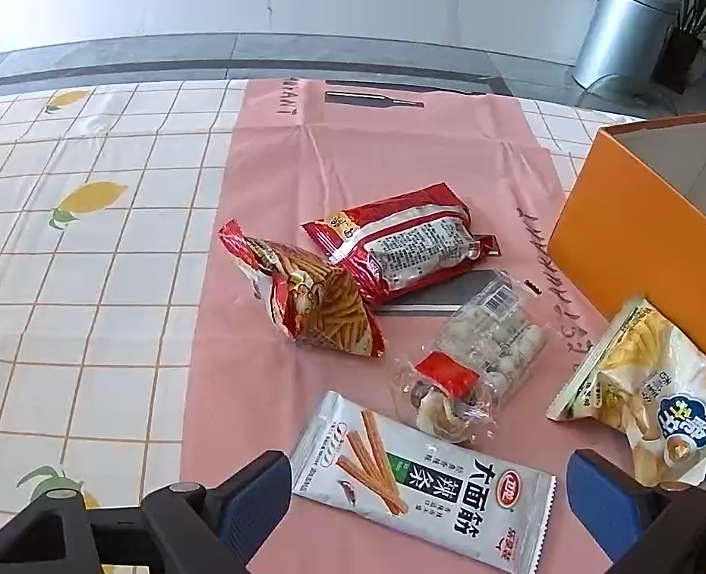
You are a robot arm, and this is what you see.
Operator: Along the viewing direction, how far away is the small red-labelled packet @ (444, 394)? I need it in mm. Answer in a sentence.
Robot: The depth is 267 mm.
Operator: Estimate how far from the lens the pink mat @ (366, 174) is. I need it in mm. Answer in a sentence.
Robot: I'd say 460 mm.
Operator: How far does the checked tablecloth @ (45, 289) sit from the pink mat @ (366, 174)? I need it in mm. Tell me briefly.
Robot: Roughly 265 mm.
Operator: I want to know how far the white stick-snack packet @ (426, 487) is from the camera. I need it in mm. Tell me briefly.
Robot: 272 mm, roughly.
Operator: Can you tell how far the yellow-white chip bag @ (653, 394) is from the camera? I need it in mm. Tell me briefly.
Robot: Close to 288 mm.
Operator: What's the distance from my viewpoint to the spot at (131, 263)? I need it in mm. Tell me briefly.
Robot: Depth: 373 mm.
